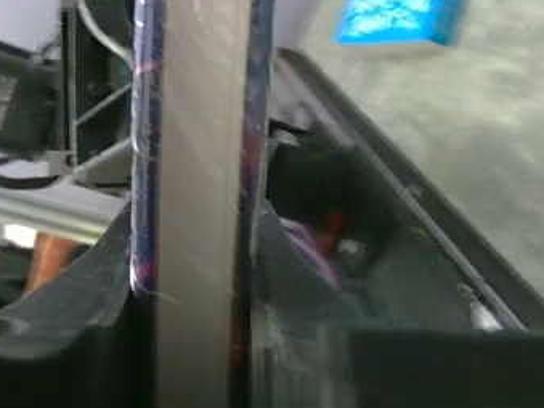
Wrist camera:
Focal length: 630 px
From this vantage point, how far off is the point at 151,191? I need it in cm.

8.6 cm.

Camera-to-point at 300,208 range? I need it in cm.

52.8 cm.

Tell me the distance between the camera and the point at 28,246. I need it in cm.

156.4 cm.

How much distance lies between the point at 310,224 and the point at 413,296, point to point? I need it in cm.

13.0 cm.

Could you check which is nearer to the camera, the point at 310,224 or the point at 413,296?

The point at 413,296.

